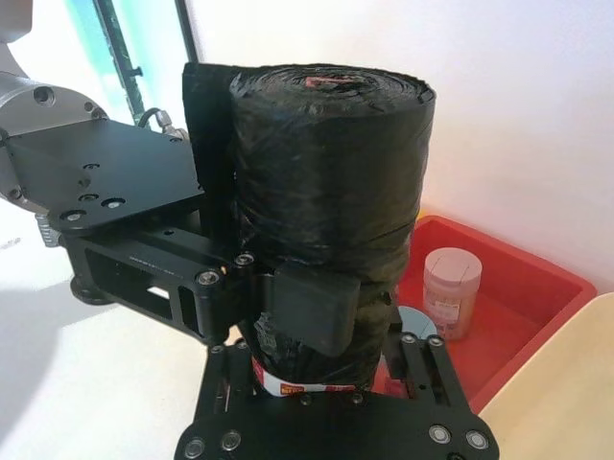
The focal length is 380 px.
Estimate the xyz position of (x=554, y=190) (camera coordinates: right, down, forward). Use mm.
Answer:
(228, -37, 346)

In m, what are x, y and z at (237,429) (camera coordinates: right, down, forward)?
(-0.019, 0.054, 0.101)

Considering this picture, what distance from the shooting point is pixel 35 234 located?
617 mm

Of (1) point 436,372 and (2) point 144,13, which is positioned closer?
(1) point 436,372

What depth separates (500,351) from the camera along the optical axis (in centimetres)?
34.9

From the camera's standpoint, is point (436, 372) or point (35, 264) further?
point (35, 264)

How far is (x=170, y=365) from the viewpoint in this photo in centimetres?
38.9

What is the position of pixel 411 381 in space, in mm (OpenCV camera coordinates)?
(36, 54, 134)

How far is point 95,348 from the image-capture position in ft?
1.377

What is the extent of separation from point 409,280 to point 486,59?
0.242 meters

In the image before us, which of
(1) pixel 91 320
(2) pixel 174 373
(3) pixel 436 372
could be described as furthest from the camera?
(1) pixel 91 320

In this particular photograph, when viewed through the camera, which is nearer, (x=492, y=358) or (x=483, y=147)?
(x=492, y=358)

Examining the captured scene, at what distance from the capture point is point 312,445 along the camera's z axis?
97mm

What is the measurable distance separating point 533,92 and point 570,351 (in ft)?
0.732

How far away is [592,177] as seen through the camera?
0.318 meters

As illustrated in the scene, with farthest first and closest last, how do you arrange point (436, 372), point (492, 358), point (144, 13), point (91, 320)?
point (144, 13) → point (91, 320) → point (492, 358) → point (436, 372)

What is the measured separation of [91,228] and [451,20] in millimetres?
384

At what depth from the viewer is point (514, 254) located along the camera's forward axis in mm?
372

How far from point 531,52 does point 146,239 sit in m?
0.353

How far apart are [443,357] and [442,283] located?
0.204m

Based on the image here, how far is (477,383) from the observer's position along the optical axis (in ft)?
1.069

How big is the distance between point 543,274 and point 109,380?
440mm

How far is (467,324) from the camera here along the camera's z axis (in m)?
0.361
